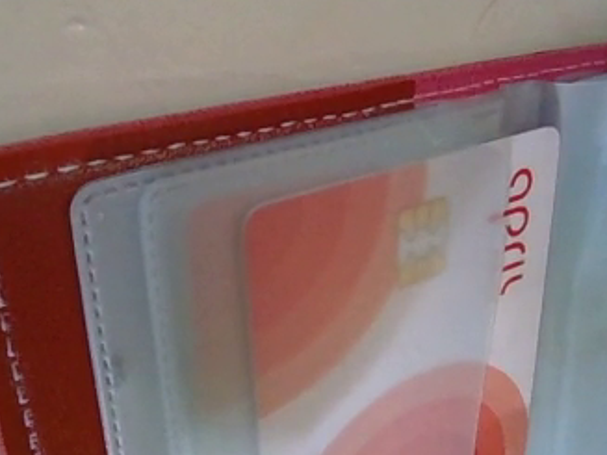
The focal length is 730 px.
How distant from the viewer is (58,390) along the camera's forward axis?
0.078m

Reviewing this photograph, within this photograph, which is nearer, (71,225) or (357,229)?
(71,225)

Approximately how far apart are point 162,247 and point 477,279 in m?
0.052

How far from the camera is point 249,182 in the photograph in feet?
0.269

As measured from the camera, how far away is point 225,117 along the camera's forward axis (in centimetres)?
8.3

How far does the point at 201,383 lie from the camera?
8.6cm

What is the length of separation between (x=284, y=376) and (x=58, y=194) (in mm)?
37

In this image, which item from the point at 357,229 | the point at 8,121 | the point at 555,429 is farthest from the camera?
the point at 555,429

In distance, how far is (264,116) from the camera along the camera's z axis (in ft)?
0.283

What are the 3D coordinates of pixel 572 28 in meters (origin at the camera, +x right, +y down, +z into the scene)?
(0.041, -0.030, 0.114)

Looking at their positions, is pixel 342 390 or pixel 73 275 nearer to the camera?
pixel 73 275

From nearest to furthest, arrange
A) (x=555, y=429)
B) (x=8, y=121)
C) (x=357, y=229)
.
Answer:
(x=8, y=121) < (x=357, y=229) < (x=555, y=429)

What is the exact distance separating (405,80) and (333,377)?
41mm

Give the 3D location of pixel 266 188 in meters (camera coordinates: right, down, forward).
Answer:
(-0.004, -0.004, 0.084)

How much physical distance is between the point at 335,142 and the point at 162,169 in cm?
2.2

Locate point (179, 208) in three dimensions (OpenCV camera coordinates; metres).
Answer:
(-0.013, -0.002, 0.078)

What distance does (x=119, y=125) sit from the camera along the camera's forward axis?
0.078 metres

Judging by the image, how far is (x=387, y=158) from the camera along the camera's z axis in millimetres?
93

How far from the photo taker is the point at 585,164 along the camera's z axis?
4.53 inches

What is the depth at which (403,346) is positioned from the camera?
104mm

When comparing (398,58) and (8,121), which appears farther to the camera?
(398,58)
